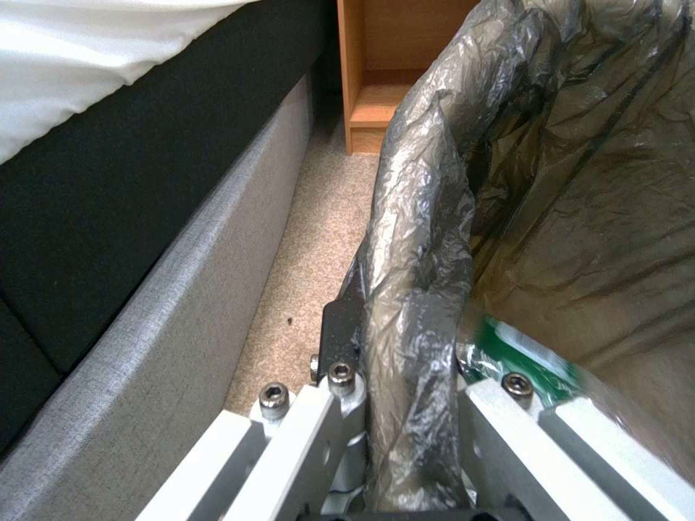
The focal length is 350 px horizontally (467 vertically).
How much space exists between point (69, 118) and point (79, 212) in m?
0.056

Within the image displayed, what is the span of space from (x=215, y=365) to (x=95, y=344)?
0.141m

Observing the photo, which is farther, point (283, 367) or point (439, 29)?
point (439, 29)

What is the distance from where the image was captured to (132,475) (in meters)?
0.324

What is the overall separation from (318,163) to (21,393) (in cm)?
65.1

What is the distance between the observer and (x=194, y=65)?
387mm

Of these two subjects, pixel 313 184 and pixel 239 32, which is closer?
pixel 239 32

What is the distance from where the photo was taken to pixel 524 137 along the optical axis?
0.187m

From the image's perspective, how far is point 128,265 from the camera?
335 millimetres

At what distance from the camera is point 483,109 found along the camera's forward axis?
129mm

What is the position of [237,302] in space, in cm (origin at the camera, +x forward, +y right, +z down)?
(47.8, -14.6, 3.8)

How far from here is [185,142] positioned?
0.388m

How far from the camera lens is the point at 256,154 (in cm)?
51.0

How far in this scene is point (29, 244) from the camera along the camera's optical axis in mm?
256

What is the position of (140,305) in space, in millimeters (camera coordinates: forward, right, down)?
(344, -200, 29)

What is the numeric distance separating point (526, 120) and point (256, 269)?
42.7 cm

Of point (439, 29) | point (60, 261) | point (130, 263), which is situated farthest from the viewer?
point (439, 29)

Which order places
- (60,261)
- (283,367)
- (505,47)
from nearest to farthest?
(505,47) < (60,261) < (283,367)

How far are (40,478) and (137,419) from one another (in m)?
0.075

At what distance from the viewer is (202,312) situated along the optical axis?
0.397 meters

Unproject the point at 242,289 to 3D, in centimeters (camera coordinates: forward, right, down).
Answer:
(48.6, -14.2, 2.5)

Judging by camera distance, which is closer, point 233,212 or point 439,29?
point 233,212

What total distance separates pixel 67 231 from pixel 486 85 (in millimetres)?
314
